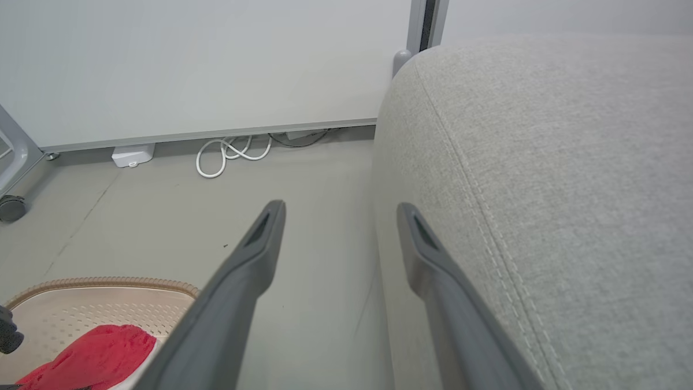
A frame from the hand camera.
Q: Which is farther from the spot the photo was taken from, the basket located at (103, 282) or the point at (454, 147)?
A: The basket located at (103, 282)
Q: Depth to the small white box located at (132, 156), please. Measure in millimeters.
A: About 739 millimeters
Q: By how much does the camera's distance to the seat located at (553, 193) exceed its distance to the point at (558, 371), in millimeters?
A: About 46 millimeters
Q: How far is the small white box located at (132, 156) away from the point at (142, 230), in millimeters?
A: About 268 millimeters
